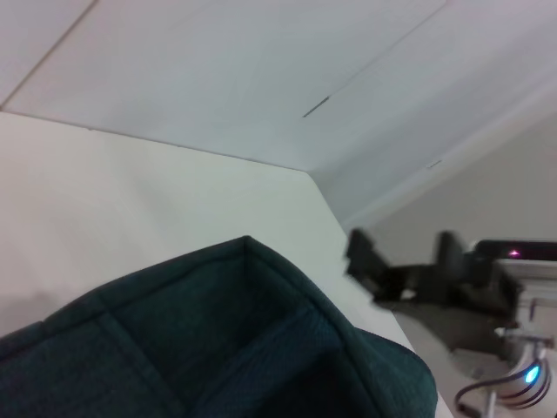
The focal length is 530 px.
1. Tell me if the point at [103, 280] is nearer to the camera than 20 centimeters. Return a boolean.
false
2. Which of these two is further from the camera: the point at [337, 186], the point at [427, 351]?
point at [427, 351]
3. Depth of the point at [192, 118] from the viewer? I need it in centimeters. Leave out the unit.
58
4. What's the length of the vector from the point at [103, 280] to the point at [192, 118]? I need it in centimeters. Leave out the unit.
23
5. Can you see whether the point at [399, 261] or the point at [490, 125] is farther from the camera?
point at [399, 261]
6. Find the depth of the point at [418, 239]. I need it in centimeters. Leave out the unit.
158
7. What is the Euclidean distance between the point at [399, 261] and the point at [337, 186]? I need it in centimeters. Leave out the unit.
60
